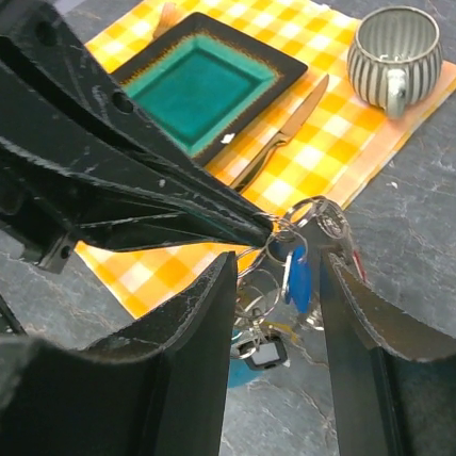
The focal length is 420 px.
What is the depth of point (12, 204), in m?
0.15
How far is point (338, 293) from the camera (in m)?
0.10
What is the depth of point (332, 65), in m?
0.52
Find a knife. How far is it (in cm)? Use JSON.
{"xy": [286, 133], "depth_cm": 47.0}
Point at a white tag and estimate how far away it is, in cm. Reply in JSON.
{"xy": [264, 351], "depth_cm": 20.0}
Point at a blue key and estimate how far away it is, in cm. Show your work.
Location: (299, 275)
Opposite edges: (296, 309), (304, 246)
Size in pixels = sqrt((304 - 296)^2 + (309 - 246)^2) = 64 px
Actual size ≈ 2.7 cm
Depth = focal length * actual size / size in pixels = 420 * 2.7 / 64 = 17.7 cm
